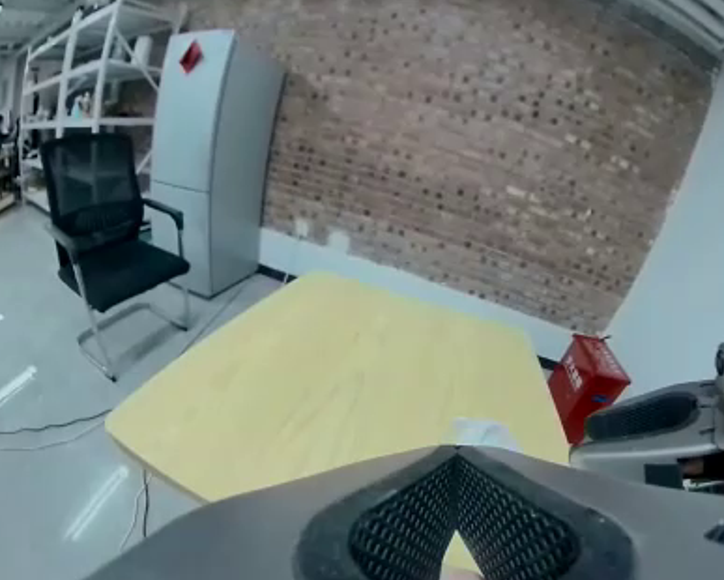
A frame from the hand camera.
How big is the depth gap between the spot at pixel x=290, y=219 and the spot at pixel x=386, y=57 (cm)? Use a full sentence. The range offset of the spot at pixel x=290, y=219 beyond the spot at pixel x=386, y=57 is 59 cm.
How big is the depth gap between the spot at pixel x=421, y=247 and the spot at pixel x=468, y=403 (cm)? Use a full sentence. The range offset of the spot at pixel x=421, y=247 beyond the spot at pixel x=468, y=403 is 135 cm.
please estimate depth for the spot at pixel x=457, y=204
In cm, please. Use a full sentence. The spot at pixel x=457, y=204 lies at roughly 155 cm from the camera.
